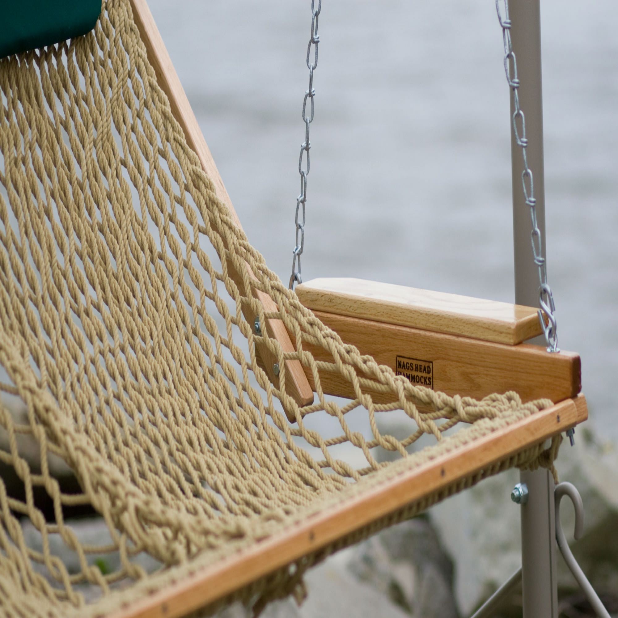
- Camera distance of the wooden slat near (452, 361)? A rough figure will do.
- 2.0 meters
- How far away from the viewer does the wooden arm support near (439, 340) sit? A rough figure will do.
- 2.0 meters
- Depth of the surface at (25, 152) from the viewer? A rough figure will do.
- 2.0 meters
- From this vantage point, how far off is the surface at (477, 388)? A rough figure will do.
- 1.9 meters
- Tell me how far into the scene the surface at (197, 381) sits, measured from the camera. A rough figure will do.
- 2.0 meters
